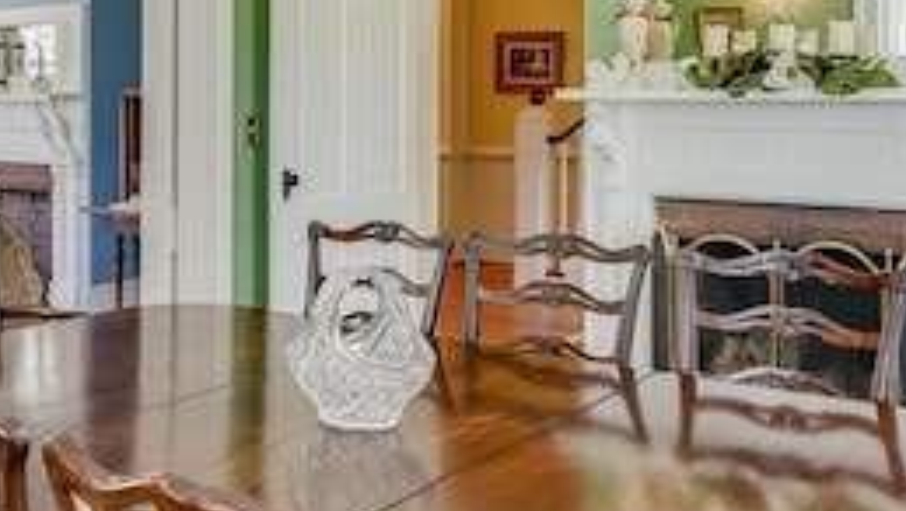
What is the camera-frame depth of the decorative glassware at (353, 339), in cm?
171.0
